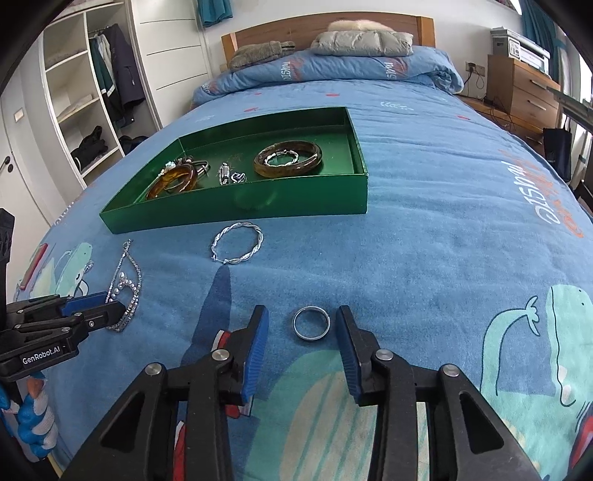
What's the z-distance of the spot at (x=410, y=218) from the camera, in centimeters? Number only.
16.0

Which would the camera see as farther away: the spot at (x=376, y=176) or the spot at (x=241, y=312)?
spot at (x=376, y=176)

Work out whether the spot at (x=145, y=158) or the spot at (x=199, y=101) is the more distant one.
spot at (x=199, y=101)

